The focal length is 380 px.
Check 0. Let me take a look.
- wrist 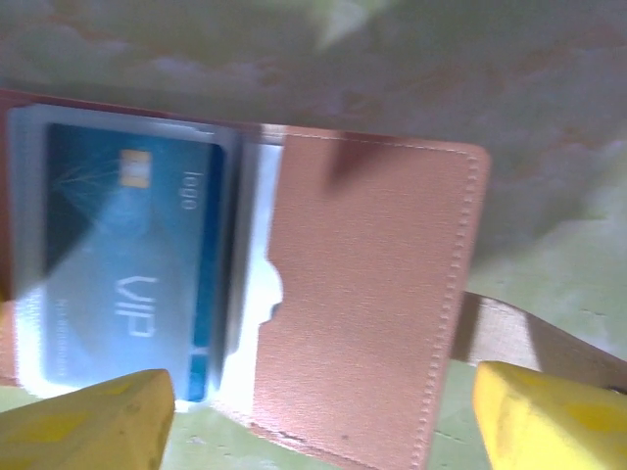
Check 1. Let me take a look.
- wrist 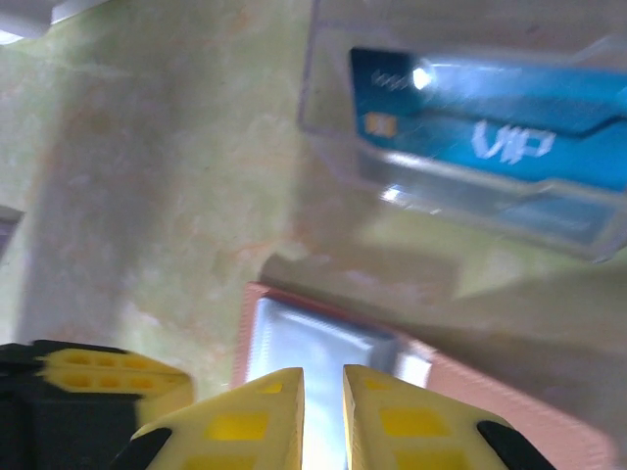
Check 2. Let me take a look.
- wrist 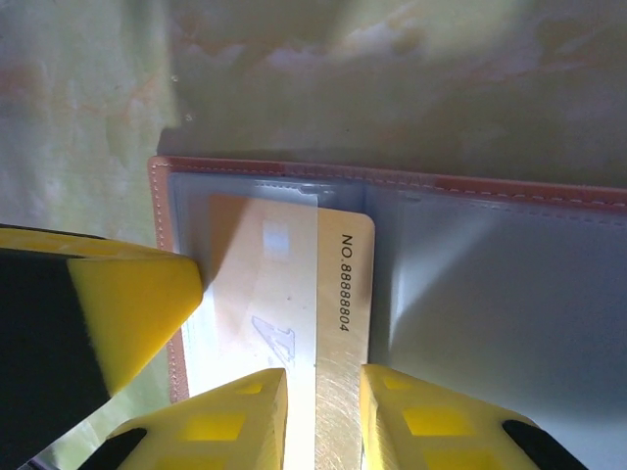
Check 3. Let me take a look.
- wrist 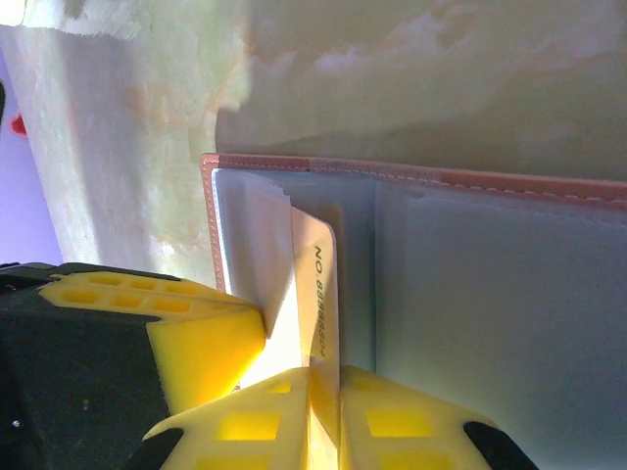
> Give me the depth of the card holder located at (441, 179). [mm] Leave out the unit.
81
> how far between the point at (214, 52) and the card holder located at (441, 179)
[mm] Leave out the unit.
96
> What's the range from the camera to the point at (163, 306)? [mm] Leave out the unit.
113
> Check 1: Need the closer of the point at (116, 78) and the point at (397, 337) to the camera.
point at (397, 337)
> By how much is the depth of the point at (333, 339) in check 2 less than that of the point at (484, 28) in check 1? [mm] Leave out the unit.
37
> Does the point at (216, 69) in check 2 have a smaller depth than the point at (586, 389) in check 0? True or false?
false
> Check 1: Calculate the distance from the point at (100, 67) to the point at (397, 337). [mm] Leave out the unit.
268
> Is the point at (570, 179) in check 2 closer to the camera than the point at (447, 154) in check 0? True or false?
true
